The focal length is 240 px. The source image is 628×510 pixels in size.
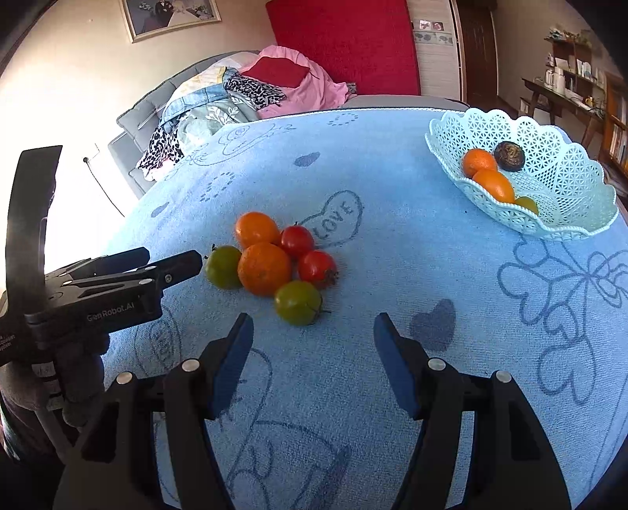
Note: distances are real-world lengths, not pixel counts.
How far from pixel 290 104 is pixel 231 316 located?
136.3cm

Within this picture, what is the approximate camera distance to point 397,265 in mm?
171

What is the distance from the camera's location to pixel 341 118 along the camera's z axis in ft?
1.289

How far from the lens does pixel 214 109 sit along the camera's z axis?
2.912 ft

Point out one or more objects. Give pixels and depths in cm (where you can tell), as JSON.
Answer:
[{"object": "dark round fruit", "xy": [509, 155]}, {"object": "blue towel-covered table", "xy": [393, 255], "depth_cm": 17.7}, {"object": "pale blue lattice basket", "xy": [565, 177]}]

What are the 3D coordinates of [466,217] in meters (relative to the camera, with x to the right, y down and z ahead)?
(0.138, -0.035, 0.181)

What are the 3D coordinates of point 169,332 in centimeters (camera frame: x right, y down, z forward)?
(-12.4, 6.5, 17.7)

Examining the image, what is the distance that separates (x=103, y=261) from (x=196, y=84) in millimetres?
1394

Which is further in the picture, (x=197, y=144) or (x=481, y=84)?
(x=481, y=84)

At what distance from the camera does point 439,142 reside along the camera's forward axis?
0.666ft

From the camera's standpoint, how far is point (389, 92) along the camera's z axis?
2307 millimetres

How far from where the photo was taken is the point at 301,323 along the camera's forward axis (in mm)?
148

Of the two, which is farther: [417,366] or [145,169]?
[145,169]

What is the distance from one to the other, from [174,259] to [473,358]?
0.667 ft

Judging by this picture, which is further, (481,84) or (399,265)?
(481,84)

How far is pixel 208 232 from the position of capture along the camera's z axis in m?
0.249

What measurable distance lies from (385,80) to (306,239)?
3.052 metres

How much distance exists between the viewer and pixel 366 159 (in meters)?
0.274
